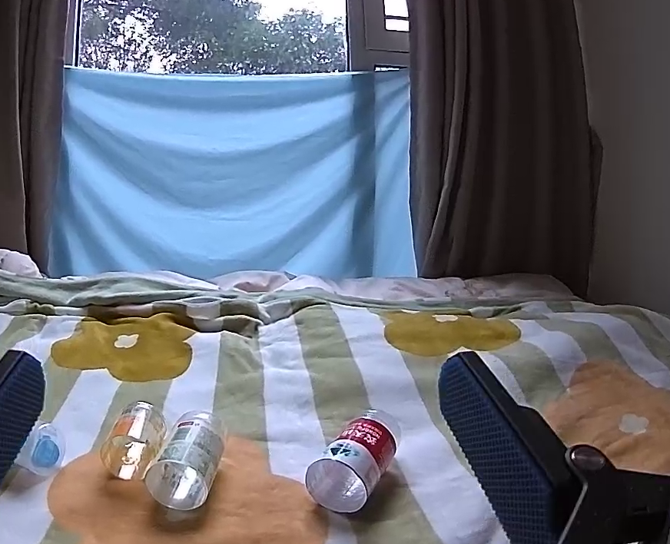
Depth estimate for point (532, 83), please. about 125.7 cm
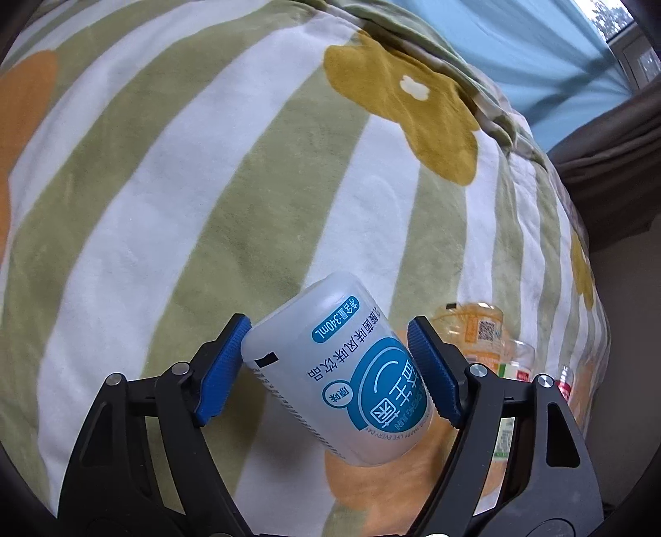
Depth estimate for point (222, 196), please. about 14.9 cm
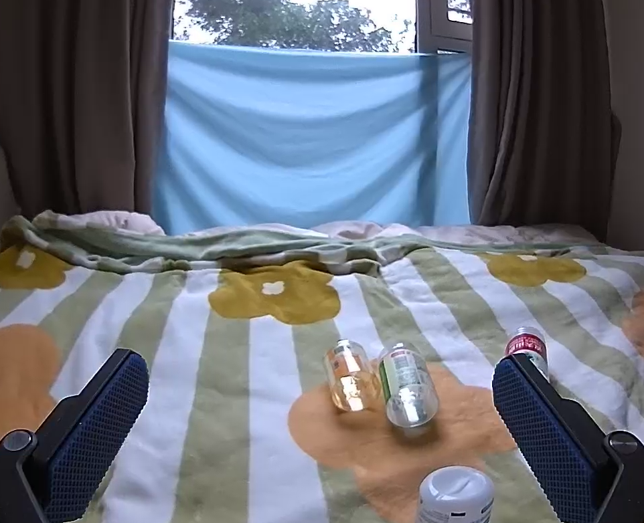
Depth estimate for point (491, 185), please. about 129.5 cm
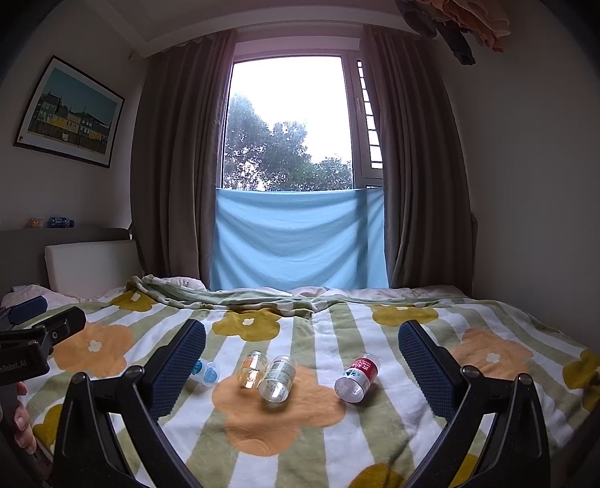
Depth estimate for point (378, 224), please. about 139.8 cm
